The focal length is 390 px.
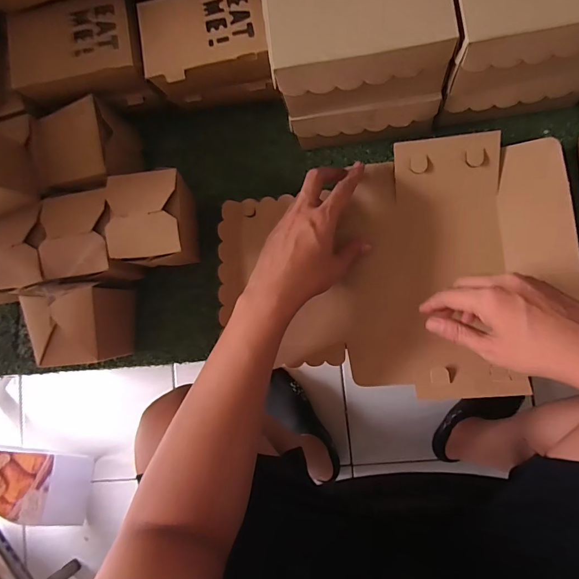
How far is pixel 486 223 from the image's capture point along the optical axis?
449 millimetres

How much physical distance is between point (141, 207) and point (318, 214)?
192 millimetres

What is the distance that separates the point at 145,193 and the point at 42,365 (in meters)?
0.216

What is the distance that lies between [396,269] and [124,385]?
2.641 ft

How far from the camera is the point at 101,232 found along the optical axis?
0.452 metres

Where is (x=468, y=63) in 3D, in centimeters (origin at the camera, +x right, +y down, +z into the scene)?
(16.5, -20.7, 35.7)

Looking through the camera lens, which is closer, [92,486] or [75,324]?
[75,324]

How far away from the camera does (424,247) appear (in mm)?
464

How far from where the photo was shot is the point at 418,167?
0.462 m

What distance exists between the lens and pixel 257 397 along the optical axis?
0.384 m

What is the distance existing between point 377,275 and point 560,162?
0.785ft

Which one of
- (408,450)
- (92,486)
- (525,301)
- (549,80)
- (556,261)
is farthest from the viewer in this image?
(92,486)

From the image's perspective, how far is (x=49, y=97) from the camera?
47.5 centimetres

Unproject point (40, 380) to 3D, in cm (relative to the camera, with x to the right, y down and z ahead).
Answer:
(-60.7, 22.6, 99.9)

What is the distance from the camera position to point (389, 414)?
84.0cm

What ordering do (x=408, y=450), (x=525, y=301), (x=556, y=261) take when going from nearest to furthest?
(x=525, y=301)
(x=556, y=261)
(x=408, y=450)

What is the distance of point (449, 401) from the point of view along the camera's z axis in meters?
0.792

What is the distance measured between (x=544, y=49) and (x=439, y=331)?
10.62 inches

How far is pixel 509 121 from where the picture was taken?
1.564 ft

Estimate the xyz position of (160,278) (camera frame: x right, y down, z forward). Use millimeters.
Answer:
(-167, -13, 527)

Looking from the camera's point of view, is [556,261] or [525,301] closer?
[525,301]

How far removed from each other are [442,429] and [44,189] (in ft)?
2.589

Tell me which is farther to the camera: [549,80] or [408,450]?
[408,450]
